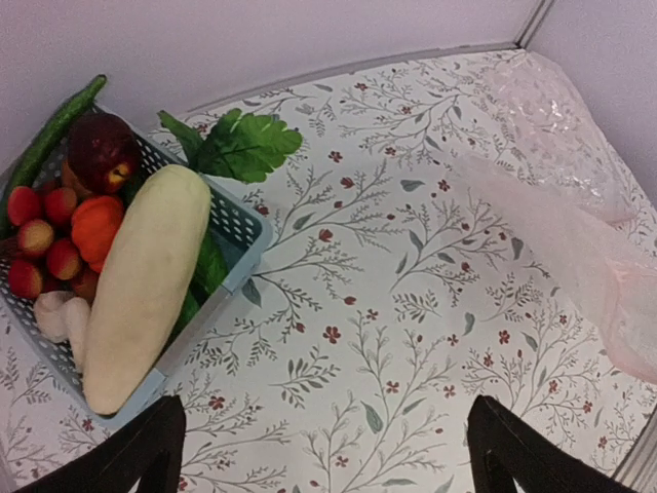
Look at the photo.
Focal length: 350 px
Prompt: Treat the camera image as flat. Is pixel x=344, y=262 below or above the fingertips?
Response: above

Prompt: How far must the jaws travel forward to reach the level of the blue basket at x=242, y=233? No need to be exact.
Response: approximately 23 centimeters

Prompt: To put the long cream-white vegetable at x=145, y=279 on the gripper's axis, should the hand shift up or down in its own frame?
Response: down

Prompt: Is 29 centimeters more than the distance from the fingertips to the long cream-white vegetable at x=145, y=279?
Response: yes

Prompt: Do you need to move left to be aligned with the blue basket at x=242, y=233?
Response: yes

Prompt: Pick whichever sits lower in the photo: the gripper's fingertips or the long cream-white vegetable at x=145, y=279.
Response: the gripper's fingertips

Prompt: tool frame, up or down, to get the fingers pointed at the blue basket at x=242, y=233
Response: down

